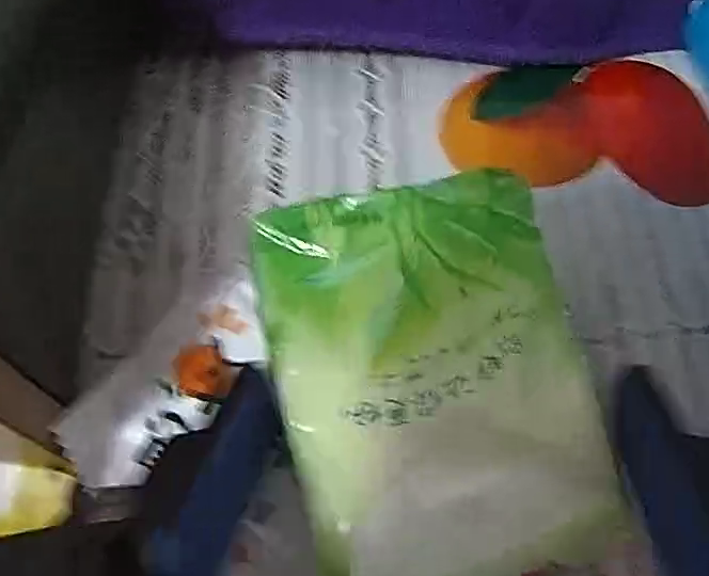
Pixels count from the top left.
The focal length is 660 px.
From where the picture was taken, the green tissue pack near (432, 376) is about 0.108 metres away.
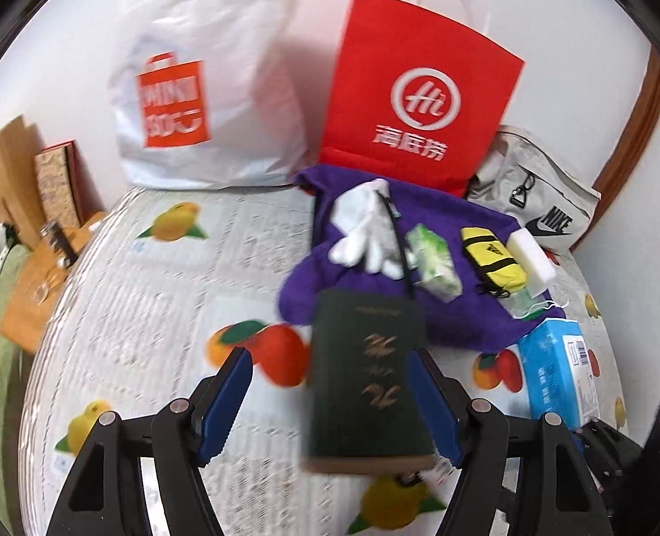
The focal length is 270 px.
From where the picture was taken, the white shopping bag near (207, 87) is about 0.185 metres away.
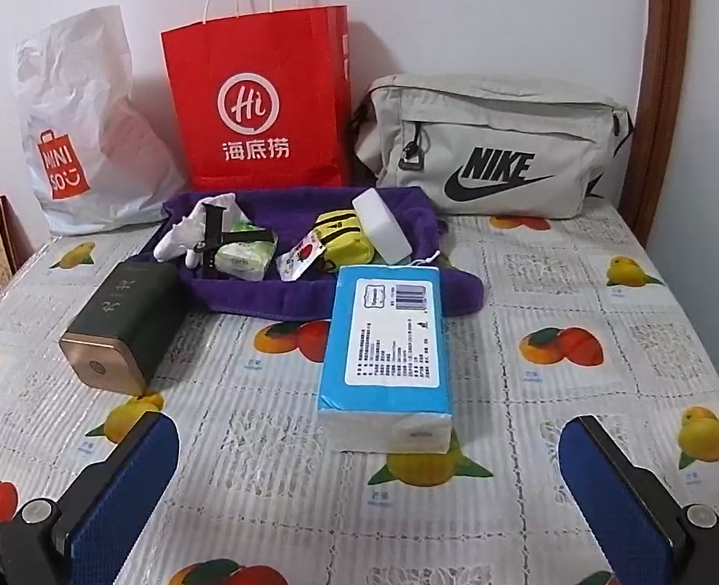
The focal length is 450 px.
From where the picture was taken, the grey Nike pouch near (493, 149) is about 0.530 metres away.
